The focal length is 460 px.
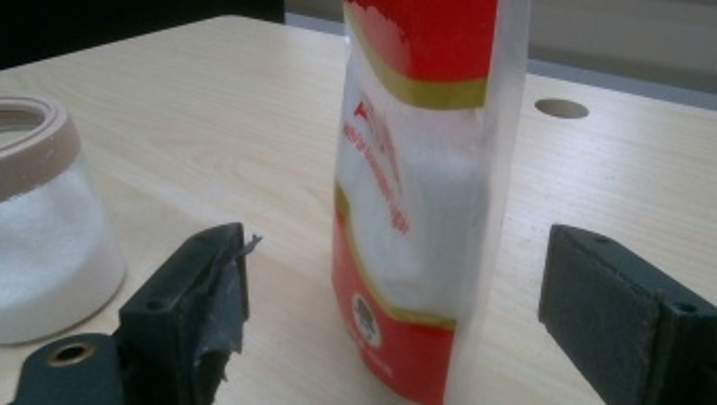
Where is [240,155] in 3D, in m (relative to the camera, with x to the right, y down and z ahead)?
(-0.092, -0.036, 0.362)

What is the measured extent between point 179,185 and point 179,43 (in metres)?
0.366

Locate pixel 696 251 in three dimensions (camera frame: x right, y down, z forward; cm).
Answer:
(19.6, 2.8, 26.7)

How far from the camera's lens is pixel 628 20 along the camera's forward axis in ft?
4.013

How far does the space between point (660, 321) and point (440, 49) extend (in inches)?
2.61

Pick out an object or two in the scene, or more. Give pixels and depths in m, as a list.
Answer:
- pouch (423, 179): 0.122 m

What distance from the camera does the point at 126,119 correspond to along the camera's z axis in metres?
0.419

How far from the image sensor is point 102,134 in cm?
39.6

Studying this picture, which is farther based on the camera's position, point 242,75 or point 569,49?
point 569,49

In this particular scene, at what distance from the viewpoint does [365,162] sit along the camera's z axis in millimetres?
167

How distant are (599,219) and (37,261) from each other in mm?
307

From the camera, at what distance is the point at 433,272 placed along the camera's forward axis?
13.6 centimetres

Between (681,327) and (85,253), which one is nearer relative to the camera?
(681,327)

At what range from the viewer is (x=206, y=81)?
1.635 ft

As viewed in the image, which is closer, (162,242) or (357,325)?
(357,325)

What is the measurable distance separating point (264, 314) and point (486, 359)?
0.356 feet

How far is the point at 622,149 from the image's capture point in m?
0.368

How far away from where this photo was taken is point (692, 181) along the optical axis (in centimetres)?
32.9
